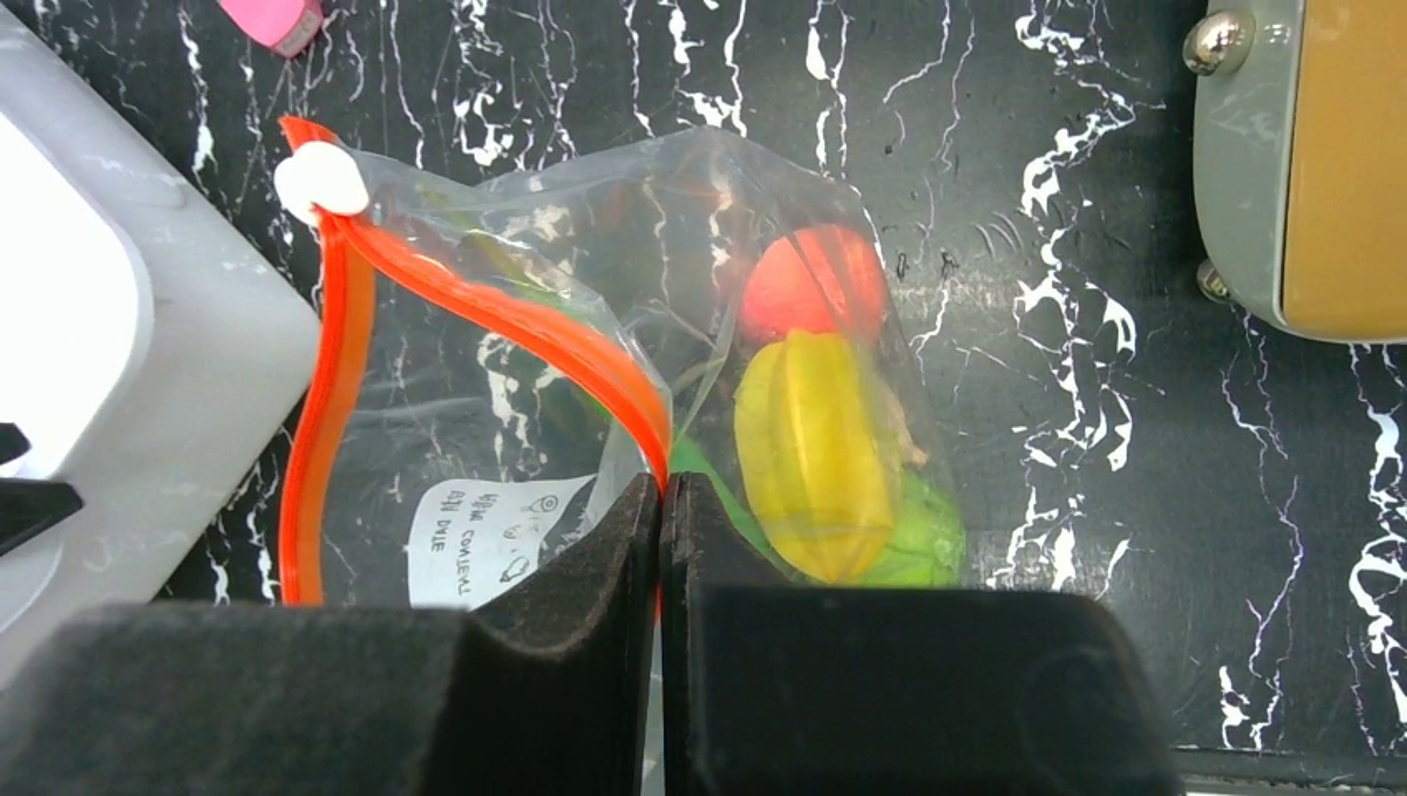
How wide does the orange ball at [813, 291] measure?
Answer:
7.5 cm
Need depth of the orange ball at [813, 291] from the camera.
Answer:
36.7 cm
